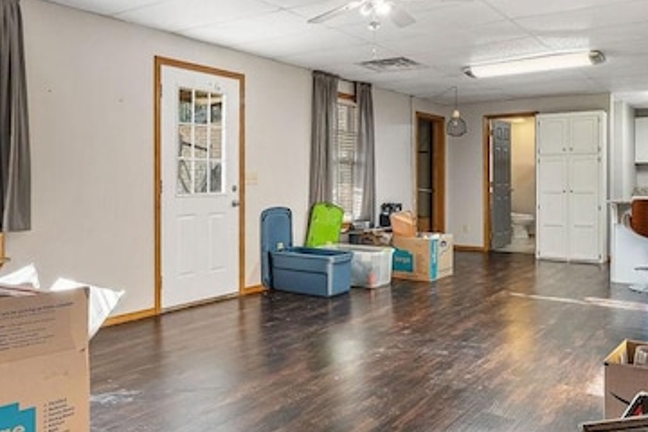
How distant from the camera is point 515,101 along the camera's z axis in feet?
28.7

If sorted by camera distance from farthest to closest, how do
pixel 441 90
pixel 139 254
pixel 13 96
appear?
pixel 441 90 > pixel 139 254 > pixel 13 96

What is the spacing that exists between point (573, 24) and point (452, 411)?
336 centimetres

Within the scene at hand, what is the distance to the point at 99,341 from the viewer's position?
417 cm

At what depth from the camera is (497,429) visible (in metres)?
2.70

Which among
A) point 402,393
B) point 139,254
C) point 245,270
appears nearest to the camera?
point 402,393

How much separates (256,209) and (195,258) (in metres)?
0.89

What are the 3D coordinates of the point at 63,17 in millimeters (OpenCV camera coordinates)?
(-1916, -1469, 4209)

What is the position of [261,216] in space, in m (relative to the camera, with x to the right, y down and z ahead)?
(-0.64, 0.00, 5.97)

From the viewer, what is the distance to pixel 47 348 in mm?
2237

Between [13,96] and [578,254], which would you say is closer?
[13,96]

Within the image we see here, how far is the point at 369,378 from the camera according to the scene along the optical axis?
337cm

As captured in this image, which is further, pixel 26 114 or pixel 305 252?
pixel 305 252

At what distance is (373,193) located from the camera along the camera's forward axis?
7.49 m

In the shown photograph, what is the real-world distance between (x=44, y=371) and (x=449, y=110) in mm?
7988

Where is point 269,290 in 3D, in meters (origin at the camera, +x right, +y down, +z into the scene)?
(-0.57, 0.76, 6.01)

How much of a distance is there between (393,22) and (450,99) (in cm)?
477

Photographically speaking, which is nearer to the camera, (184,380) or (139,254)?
(184,380)

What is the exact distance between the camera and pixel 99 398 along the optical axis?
3.09 metres

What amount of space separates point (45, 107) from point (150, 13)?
41.1 inches

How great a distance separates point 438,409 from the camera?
293 cm

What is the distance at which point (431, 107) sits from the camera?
891 cm

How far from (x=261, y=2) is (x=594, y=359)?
3296 millimetres
